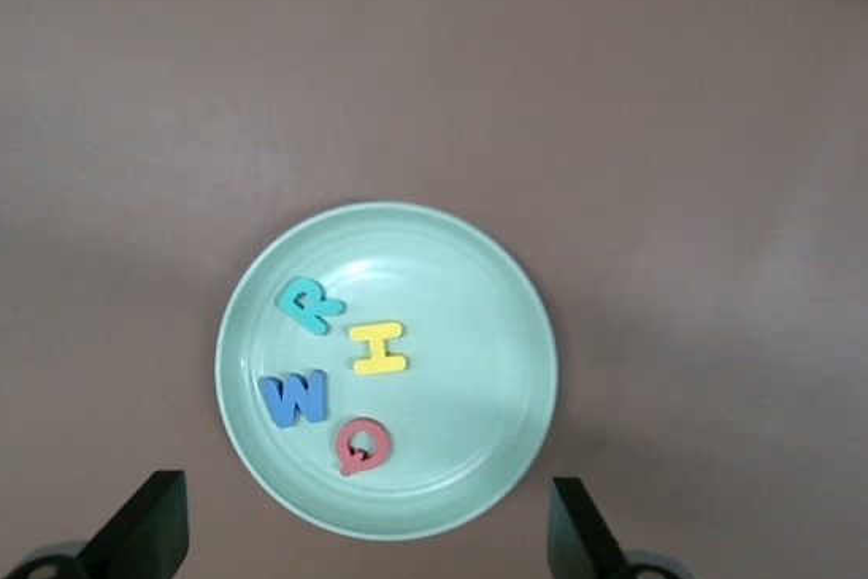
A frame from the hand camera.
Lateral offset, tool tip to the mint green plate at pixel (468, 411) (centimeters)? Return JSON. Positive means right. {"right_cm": 4.7}
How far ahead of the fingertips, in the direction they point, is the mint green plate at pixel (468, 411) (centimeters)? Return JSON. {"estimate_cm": 21.1}
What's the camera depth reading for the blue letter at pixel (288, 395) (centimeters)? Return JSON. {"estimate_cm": 37.9}
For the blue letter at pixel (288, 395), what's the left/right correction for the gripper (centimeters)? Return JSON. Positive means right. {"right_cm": -6.4}
